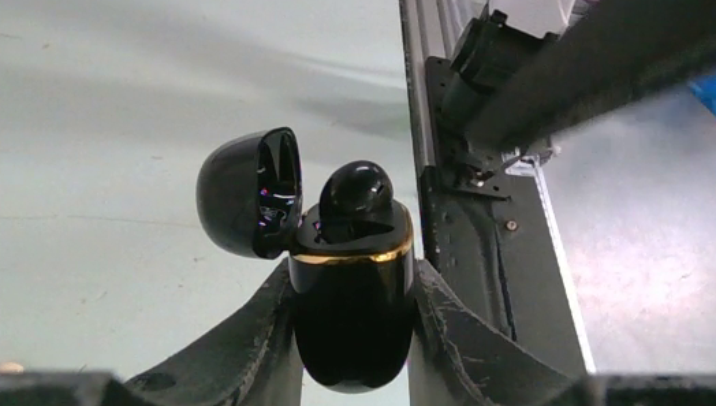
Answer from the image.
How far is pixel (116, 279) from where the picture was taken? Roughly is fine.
42 cm.

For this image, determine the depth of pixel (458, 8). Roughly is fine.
77 cm.

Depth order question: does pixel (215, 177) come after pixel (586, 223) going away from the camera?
No.

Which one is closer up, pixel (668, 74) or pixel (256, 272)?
Pixel (668, 74).

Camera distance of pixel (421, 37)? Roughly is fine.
71 cm.

